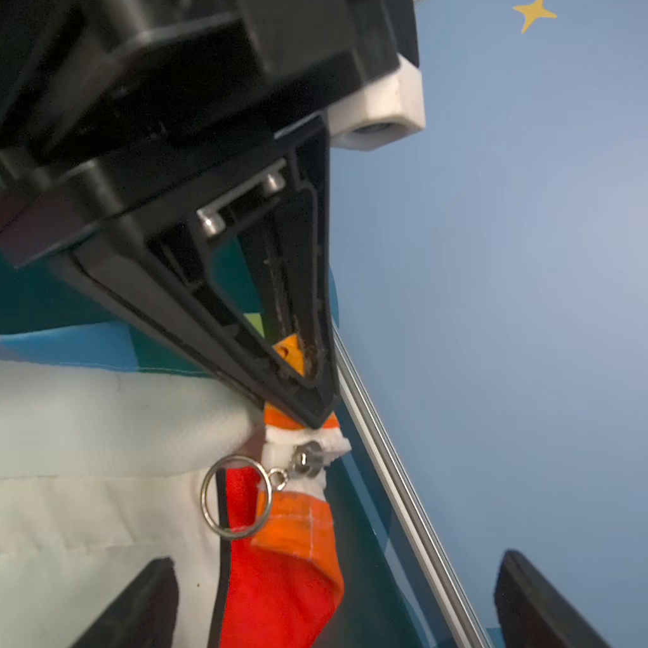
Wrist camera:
In the gripper's forward direction, the gap from the tips to the metal slider @ (x=304, y=460) measures 4 centimeters.
